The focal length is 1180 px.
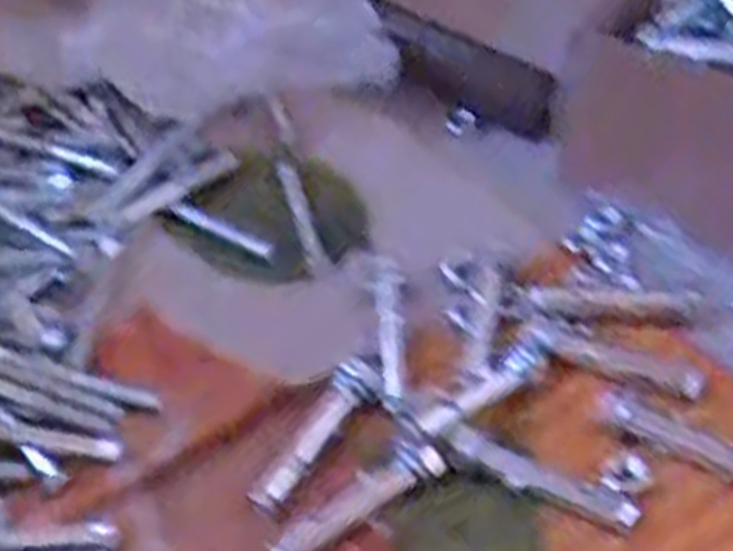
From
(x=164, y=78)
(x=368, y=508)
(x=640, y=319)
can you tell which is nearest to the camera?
(x=368, y=508)

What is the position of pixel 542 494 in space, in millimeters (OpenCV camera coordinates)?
(51, 64, 346)

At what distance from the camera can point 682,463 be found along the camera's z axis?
0.350m

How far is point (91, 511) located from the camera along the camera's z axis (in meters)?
0.343

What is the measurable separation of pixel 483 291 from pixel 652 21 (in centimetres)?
10.9

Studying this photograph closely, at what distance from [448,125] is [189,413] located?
16.1 centimetres

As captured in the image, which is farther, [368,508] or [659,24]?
[659,24]

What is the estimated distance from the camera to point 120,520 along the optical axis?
34.3 centimetres

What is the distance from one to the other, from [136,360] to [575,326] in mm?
144

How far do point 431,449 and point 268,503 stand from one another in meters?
0.051

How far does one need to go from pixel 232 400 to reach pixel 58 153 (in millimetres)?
133

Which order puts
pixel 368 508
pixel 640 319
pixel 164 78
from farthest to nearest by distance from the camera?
pixel 164 78
pixel 640 319
pixel 368 508

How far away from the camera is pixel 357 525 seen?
1.125 feet

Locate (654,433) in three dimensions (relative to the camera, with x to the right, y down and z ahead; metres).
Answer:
(0.086, 0.047, 0.356)

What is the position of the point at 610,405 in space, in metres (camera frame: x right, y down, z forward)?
(0.074, 0.040, 0.363)

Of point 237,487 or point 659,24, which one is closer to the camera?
point 237,487

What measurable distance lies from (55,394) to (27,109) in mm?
139

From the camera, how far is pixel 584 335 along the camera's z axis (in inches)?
15.06

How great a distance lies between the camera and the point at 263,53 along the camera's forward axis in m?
0.430

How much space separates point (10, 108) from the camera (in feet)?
1.494

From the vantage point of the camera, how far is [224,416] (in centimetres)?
36.7

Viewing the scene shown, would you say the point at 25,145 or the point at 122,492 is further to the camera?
the point at 25,145

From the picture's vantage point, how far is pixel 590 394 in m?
0.368
